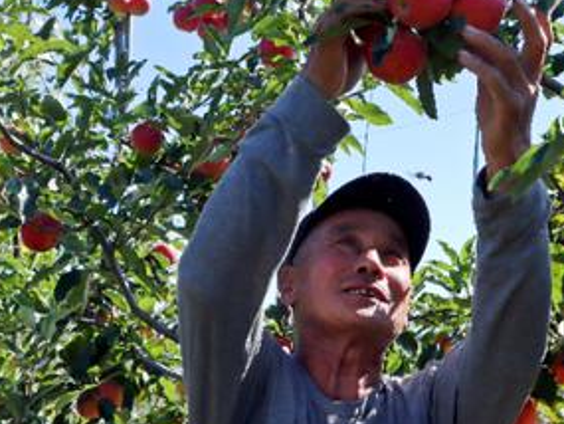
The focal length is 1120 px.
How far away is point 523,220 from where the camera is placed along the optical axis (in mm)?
1565

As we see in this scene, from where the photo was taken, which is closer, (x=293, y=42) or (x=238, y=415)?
(x=238, y=415)

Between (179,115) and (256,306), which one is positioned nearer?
(256,306)

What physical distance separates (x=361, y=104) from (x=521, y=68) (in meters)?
1.00

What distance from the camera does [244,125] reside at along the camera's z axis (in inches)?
102

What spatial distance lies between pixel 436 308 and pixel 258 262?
3.18 feet

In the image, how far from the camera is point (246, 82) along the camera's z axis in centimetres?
263

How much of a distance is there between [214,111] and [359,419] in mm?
954

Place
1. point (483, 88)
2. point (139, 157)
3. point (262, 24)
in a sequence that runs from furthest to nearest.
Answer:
point (139, 157) > point (262, 24) > point (483, 88)

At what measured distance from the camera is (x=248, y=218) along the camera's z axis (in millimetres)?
1580

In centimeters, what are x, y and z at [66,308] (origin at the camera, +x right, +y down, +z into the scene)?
(-45, 20, 244)

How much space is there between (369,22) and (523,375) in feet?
1.85

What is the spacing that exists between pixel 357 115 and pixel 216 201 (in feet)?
3.08

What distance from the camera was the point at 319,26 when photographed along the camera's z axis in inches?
59.6

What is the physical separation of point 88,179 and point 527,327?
121cm

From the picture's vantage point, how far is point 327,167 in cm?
278

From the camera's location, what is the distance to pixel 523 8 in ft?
4.47

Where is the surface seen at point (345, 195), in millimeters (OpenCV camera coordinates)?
(109, -29, 1922)

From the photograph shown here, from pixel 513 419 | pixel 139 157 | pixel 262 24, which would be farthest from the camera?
pixel 139 157

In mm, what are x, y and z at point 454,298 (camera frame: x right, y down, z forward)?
(376, 188, 2441)

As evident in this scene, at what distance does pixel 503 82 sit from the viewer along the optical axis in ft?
4.62

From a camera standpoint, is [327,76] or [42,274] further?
[42,274]

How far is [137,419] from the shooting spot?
9.26ft
